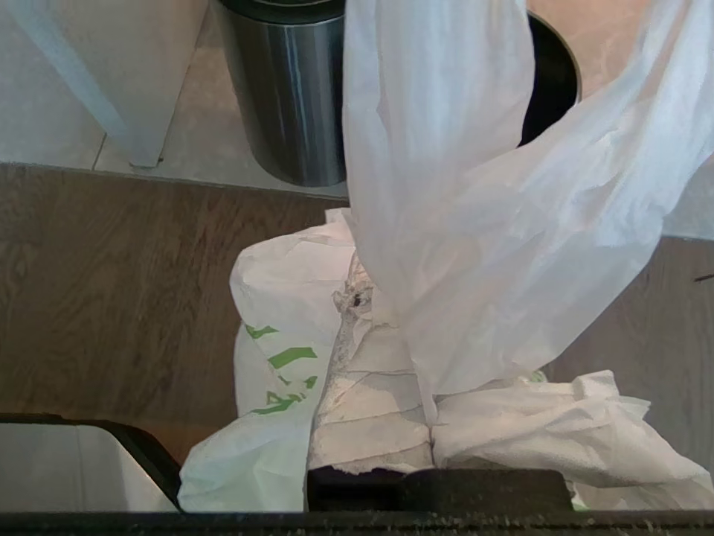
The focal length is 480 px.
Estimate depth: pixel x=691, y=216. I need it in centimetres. 76.1
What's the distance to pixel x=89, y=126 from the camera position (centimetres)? 82.6
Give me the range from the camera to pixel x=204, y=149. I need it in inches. 31.7
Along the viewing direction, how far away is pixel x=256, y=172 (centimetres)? 79.0
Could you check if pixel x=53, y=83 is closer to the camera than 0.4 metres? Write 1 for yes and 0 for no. 0
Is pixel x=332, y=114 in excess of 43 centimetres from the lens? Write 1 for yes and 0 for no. 1
